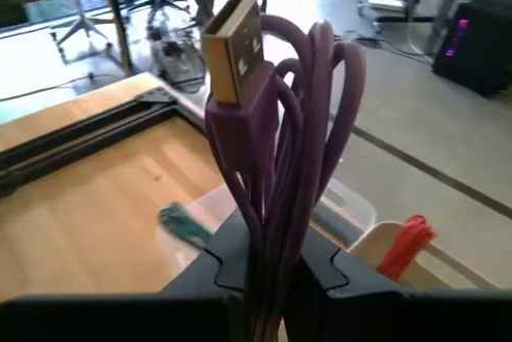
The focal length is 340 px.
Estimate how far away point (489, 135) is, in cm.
192.8
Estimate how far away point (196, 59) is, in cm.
220.9
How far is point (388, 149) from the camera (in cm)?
184.6
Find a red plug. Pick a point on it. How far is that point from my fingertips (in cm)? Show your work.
Where the fingertips would meet: pixel (266, 219), depth ~ 10.9 cm
Red plug: pixel (416, 235), depth ~ 30.3 cm
Ahead = object depth - fingertip depth = 30.3 - 10.9 = 19.4 cm
Right of the fingertips ~ 15.6 cm
Down from the fingertips ~ 4.7 cm
Distance = sqrt(ahead**2 + right**2 + down**2) = sqrt(19.4**2 + 15.6**2 + 4.7**2) = 25.3 cm
